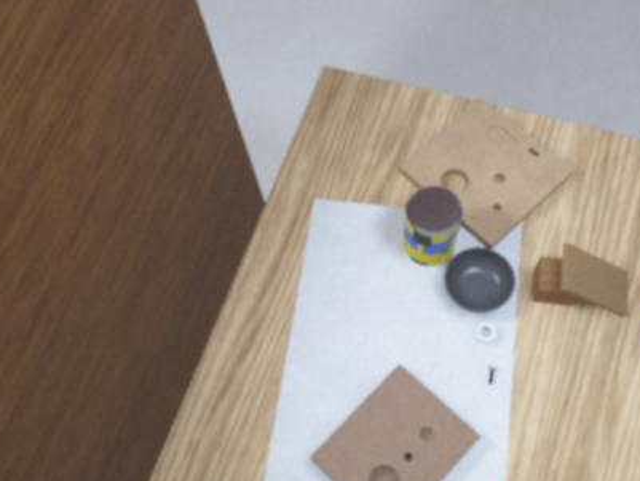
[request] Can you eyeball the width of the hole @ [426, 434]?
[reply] 18 mm
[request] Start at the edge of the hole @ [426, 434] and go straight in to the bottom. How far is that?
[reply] 9 mm
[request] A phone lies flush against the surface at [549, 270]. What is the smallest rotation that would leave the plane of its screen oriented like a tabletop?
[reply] 1 degree
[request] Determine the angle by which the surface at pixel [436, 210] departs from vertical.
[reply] 90 degrees
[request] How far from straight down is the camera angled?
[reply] 25 degrees
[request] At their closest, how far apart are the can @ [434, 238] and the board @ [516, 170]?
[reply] 16 mm
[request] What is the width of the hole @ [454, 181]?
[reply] 42 mm
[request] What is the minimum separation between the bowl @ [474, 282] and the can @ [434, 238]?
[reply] 8 mm
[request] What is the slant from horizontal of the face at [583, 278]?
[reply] 37 degrees
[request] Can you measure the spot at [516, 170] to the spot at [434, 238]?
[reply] 209 mm
